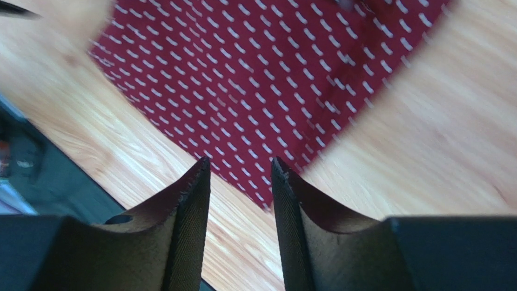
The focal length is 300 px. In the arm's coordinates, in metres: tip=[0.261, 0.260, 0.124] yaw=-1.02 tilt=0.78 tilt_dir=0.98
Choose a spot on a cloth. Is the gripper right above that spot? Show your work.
Cloth: at (250, 48)
Going straight down, the gripper lands at: (295, 120)
Gap right in the image ≈ -0.039 m
Gap up in the image ≈ 0.059 m
Image right, in the arm's axes = (cos(yaw), sin(yaw)) = (cos(-1.02), sin(-1.02)) = (0.523, -0.852)
Image up, in the arm's axes = (-sin(yaw), cos(yaw)) = (0.852, 0.523)
Move = gap right × image right + gap up × image up = -0.039 × (0.523, -0.852) + 0.059 × (0.852, 0.523) = (0.030, 0.064) m
Target = tip + move = (0.261, 0.260) + (0.030, 0.064) = (0.291, 0.324) m
Length of the move = √(0.030² + 0.064²) = 0.071 m
Lined up (within 0.02 m)? 0.071 ≥ 0.02, so no
